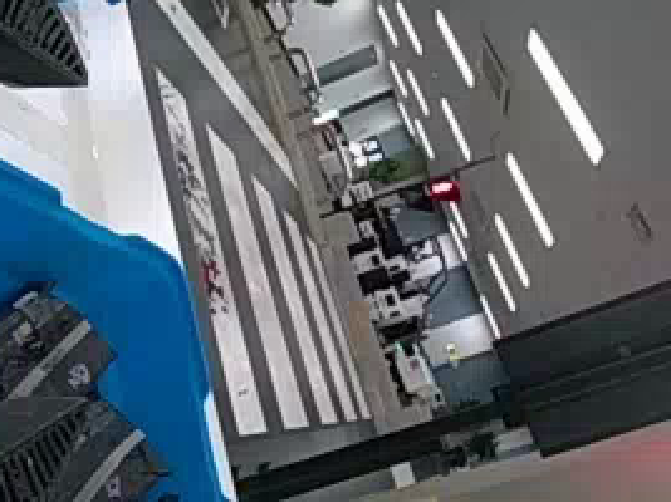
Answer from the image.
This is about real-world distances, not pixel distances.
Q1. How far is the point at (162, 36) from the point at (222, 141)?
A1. 90 cm

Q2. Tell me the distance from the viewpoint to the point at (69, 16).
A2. 59 cm

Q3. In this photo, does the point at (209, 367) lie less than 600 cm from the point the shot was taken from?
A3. yes

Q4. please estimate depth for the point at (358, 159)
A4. 849 cm

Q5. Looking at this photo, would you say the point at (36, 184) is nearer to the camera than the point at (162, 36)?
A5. yes

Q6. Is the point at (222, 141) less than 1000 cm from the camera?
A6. yes

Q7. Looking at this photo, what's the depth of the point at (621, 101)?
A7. 376 cm

